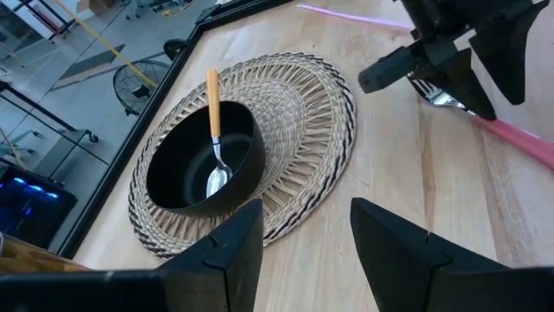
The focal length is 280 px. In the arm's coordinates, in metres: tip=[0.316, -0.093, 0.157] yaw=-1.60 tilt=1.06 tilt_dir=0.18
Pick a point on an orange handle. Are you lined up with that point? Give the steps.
Orange handle: at (213, 103)
Spot straight below the gripper: (364, 300)
Gap right in the picture ~ -0.143 m
Gap up in the picture ~ 0.234 m
Picture right, in the arm's axes = (cos(yaw), sin(yaw)) = (cos(-1.60), sin(-1.60)) = (-0.029, -1.000)
Picture up, in the arm's axes = (-sin(yaw), cos(yaw)) = (1.000, -0.029)
Move = gap right * picture right + gap up * picture up = -0.143 * (-0.029, -1.000) + 0.234 * (1.000, -0.029) = (0.238, 0.136) m
Goal = tip + move = (0.316, -0.093) + (0.238, 0.136) = (0.554, 0.043) m
Length of the move = sqrt(0.238**2 + 0.136**2) = 0.274 m
Lined up (within 0.02 m)? 0.274 >= 0.02, so no
